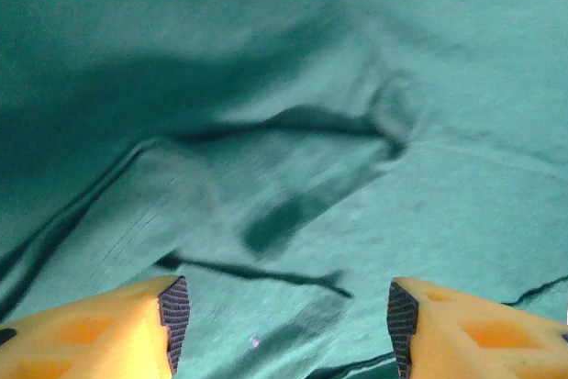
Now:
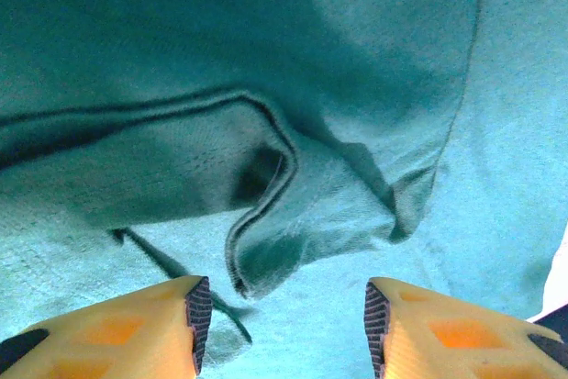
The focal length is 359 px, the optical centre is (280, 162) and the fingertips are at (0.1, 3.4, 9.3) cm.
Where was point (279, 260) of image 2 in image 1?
[279, 225]
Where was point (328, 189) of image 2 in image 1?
[273, 159]
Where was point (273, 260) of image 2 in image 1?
[274, 228]
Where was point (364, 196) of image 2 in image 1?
[326, 142]
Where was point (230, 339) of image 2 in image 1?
[333, 302]
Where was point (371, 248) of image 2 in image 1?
[380, 174]
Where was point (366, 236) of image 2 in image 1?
[367, 167]
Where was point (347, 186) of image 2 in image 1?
[297, 145]
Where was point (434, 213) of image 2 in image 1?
[436, 109]
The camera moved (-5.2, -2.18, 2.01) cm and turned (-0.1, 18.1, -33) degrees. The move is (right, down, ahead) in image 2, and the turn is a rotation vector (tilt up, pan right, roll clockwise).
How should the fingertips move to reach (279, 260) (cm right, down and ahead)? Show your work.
In image 1: (279, 225)
Lens distortion: small
Corrected for the turn = (279, 225) rotated by (0.1, -18.1, 33) degrees = (131, 184)
Parallax in x = 131 - 279 = -148 px
Pixels from centre = 131 - 280 = -149 px
Depth = (focal length * move right - pixels from centre * move ahead) / parallax = (359 * (-5.2) - (-149) * 2.01) / (-148) = (-1866.8 - (-299.49)) / (-148) = -1567.31 / (-148) = 10.6 cm
Right of the camera = (x - centre x) * depth / focal length = (279 - 280) * 10.6 / 359 = 0.0 cm
Down from the camera = (y - centre y) * depth / focal length = (260 - 162) * 10.6 / 359 = 2.9 cm
Offset = (right, down, depth) - fingertips = (0.0, 2.9, 10.6) - (0.1, 3.4, 9.3) = (-0.1, -0.5, 1.3) cm
Between the fingers? maybe
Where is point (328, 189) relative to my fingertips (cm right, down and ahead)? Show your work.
In image 1: (273, 159)
Lens distortion: small
Corrected for the turn = (273, 159) rotated by (0.1, -18.1, 33) degrees = (165, 121)
Parallax in x = 165 - 328 = -163 px
Pixels from centre = 165 - 280 = -115 px
Depth = (focal length * move right - pixels from centre * move ahead) / parallax = (359 * (-5.2) - (-115) * 2.01) / (-163) = (-1866.8 - (-231.15)) / (-163) = -1635.65 / (-163) = 10.0 cm
Right of the camera = (x - centre x) * depth / focal length = (328 - 280) * 10.0 / 359 = 1.3 cm
Down from the camera = (y - centre y) * depth / focal length = (189 - 162) * 10.0 / 359 = 0.8 cm
Offset = (right, down, depth) - fingertips = (1.3, 0.8, 10.0) - (0.1, 3.4, 9.3) = (1.2, -2.6, 0.7) cm
Between the fingers? no
